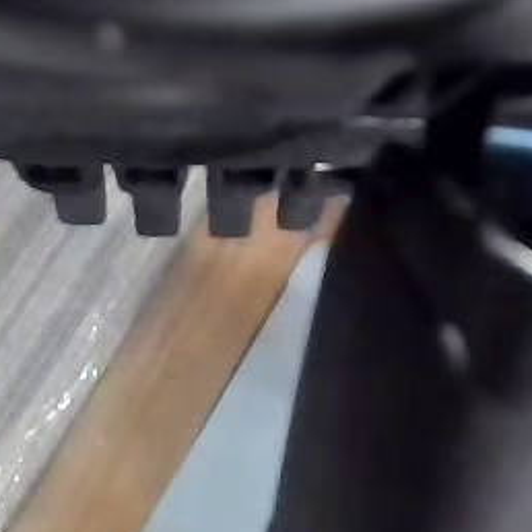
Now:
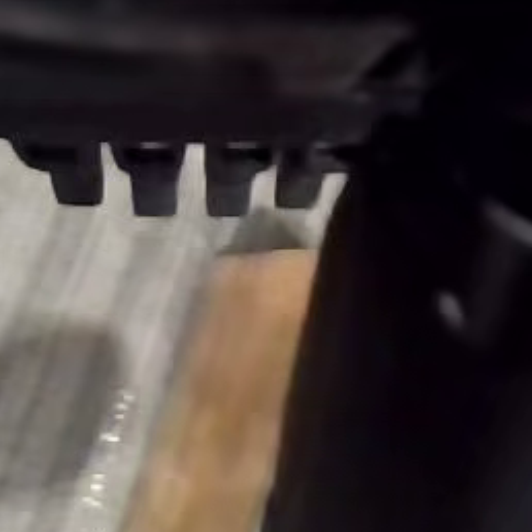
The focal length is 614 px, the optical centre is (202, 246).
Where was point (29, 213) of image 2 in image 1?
hidden
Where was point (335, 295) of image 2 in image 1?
on the gripper
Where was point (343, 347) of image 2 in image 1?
on the gripper
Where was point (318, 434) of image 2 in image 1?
on the gripper
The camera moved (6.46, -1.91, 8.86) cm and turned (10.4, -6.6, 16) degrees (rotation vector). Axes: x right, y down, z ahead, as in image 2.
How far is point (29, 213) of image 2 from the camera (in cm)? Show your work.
In image 1: hidden, so can't triangulate
Depth by eye ≈ 65.0 cm
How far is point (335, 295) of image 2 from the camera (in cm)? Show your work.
In image 1: it moves with the camera, so can't triangulate
Depth by eye ≈ 6.4 cm
